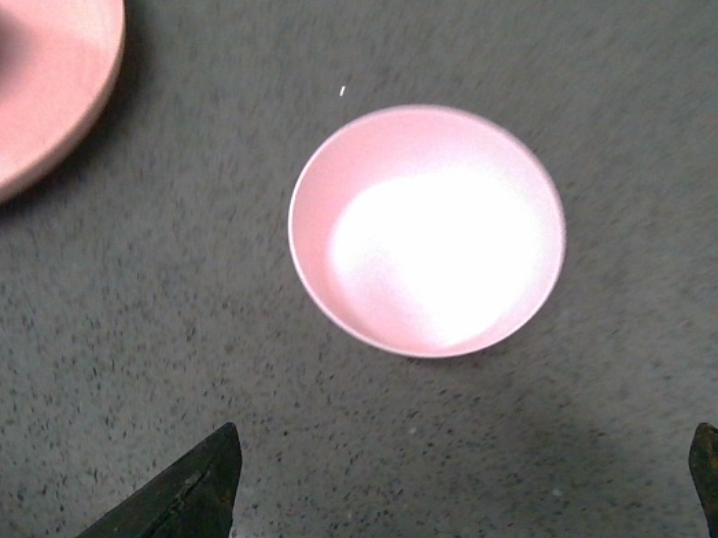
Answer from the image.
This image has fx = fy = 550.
Question: Quick check: fingertips to the bowl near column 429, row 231, along the approach axis, how far? [meters] Number only.
Answer: 0.198

